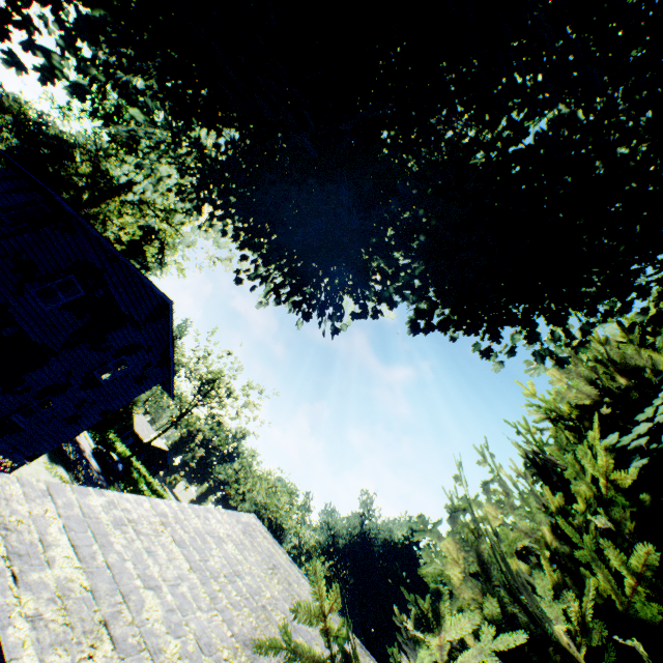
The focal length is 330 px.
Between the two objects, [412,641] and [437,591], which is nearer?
[437,591]

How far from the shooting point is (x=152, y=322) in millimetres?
17812

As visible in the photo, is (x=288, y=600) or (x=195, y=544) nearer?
(x=195, y=544)

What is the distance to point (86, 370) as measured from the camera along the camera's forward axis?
16375 mm

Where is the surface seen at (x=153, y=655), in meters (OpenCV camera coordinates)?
(-1.72, 3.13, 3.20)

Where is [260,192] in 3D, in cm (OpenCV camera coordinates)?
(-128, -251, 598)

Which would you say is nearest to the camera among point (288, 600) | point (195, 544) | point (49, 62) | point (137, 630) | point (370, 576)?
point (137, 630)

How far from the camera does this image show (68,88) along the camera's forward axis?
12.2 metres

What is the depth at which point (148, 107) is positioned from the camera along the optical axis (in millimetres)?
9758

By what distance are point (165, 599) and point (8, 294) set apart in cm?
1452

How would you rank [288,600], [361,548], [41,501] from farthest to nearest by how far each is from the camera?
[361,548] → [288,600] → [41,501]

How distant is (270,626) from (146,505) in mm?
2698

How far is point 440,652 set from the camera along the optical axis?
3203mm

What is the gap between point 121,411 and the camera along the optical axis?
33562 mm

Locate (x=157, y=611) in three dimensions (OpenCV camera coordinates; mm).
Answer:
(-1930, 3117, 3688)

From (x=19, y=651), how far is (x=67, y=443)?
33.6 metres

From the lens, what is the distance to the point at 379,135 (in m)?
9.12

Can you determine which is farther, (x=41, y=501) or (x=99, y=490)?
(x=99, y=490)

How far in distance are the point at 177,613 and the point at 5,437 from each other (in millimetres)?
17250

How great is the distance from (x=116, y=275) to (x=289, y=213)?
12702 mm

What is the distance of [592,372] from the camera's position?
808cm

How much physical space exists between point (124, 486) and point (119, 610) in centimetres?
4815

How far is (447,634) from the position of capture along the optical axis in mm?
3195
